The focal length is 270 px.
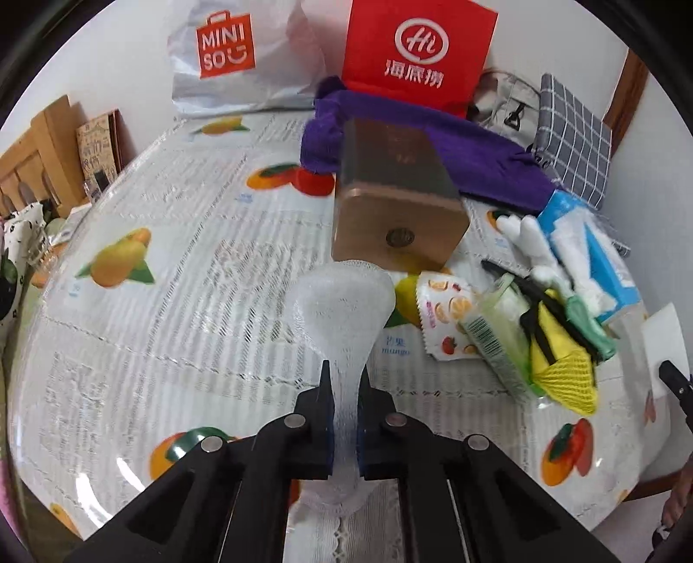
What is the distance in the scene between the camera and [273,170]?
234 mm

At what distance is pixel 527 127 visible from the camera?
325 mm

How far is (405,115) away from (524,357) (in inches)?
15.15

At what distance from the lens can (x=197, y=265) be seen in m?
0.17

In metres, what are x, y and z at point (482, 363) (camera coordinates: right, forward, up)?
(0.093, 0.156, -0.042)

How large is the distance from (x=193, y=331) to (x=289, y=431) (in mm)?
104

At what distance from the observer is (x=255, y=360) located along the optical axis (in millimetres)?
139

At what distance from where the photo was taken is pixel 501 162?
12.88 inches

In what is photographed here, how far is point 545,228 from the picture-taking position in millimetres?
248

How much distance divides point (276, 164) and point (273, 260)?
5.08 inches

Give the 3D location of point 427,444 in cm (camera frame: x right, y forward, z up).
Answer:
(2.4, 6.3, -4.0)

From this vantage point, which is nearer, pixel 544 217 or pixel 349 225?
pixel 349 225

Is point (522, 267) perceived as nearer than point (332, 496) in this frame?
No

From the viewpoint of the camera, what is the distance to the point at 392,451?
0.217ft

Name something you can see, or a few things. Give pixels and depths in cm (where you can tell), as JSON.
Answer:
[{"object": "white plastic bag", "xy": [243, 56]}, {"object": "white foam net", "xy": [341, 303]}, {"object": "fruit-print tablecloth", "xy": [173, 269], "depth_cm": 16.1}, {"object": "red paper bag", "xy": [418, 52]}]

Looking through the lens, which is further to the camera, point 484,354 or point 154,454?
point 484,354

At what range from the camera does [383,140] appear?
0.560 ft

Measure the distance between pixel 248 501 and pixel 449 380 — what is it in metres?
0.13
